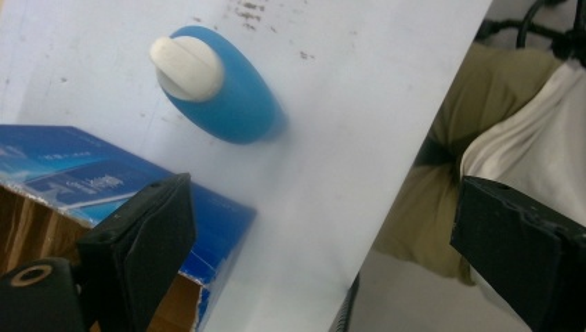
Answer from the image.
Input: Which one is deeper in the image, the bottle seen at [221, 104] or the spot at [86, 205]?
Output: spot at [86, 205]
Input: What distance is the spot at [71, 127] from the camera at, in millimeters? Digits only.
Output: 343
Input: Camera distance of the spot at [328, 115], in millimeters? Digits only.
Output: 342
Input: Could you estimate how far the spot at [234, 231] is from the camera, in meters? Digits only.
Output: 0.278
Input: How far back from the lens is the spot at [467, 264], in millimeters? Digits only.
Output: 450
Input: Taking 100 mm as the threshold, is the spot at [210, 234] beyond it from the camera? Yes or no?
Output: Yes.
